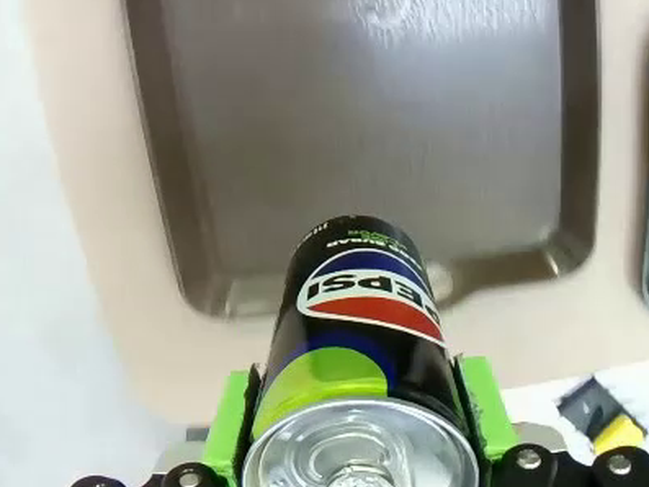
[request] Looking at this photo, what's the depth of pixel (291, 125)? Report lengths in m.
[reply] 0.370 metres or so.
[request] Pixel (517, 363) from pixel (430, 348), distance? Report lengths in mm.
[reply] Estimated: 361 millimetres.
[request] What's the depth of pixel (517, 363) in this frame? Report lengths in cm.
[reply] Looks like 45.9 centimetres.
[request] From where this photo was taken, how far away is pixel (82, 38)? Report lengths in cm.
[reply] It's about 34.4 centimetres away.
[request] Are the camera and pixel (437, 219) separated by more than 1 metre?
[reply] no
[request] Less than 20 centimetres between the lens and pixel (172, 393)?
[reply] no
